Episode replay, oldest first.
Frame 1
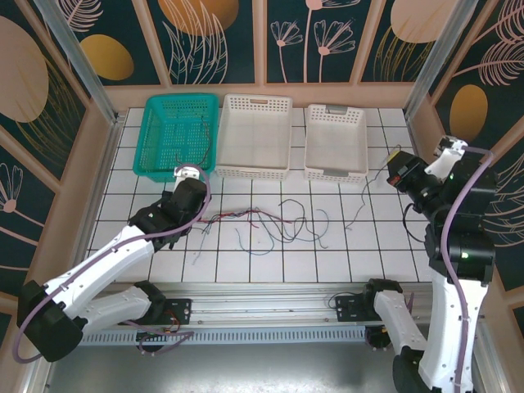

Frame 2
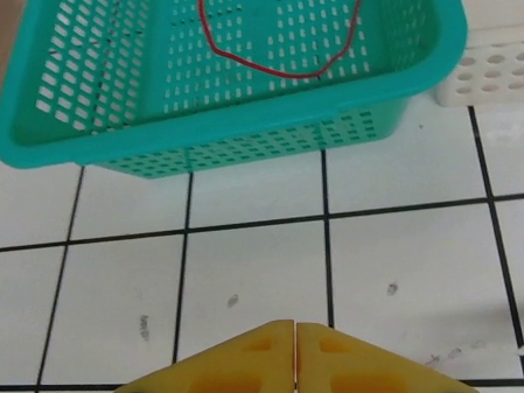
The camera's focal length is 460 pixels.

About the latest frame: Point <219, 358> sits 7.7 cm from the camera.
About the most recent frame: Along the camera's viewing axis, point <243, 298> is 29.5 cm out.
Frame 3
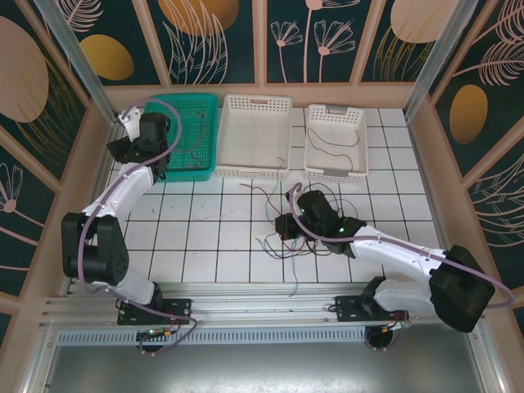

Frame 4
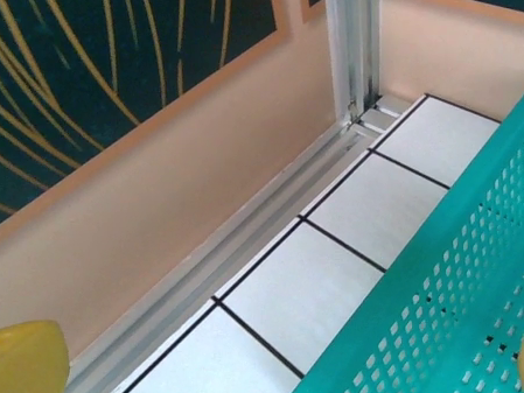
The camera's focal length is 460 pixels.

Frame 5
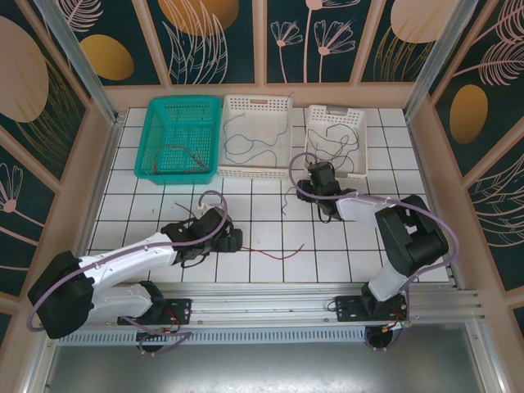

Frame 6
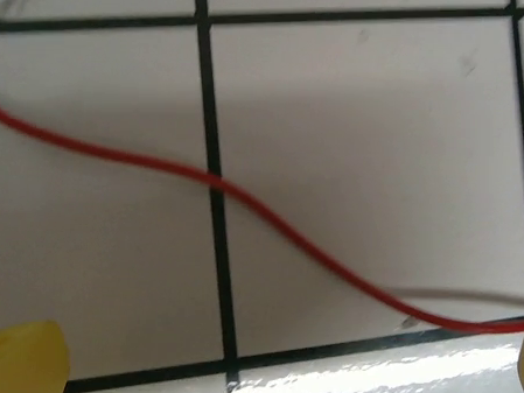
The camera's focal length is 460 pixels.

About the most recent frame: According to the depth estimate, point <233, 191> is 13.4 cm from the camera.
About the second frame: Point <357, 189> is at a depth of 29.8 cm.
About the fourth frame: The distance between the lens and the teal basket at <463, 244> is 26.6 cm.
